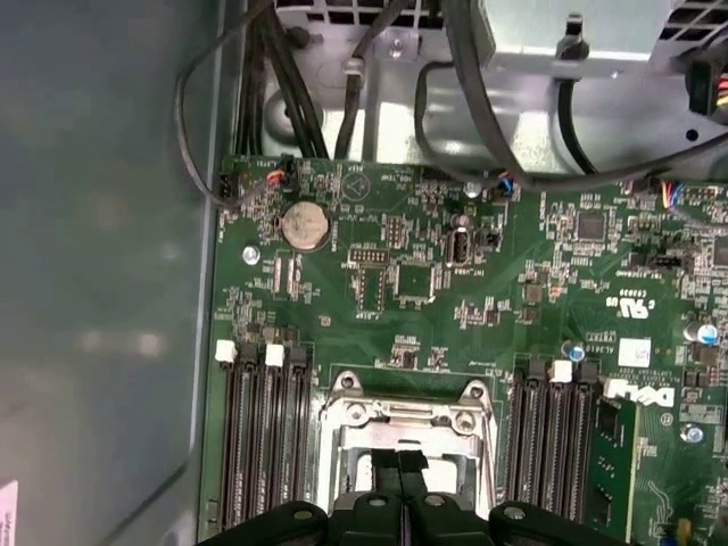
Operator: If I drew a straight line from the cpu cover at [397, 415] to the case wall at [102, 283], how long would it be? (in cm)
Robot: 12.3 cm
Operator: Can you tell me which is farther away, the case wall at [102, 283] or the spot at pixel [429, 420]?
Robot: the spot at pixel [429, 420]
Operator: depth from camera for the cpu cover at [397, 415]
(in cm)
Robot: 19.0 cm
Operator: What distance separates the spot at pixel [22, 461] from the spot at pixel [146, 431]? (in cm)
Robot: 5.6 cm
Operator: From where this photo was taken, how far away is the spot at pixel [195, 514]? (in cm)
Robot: 20.0 cm
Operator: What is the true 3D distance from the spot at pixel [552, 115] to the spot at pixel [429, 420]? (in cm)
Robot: 14.8 cm
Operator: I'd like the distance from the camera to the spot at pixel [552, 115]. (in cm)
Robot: 20.6 cm
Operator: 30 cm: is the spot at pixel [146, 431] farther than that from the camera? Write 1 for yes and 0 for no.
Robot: 0
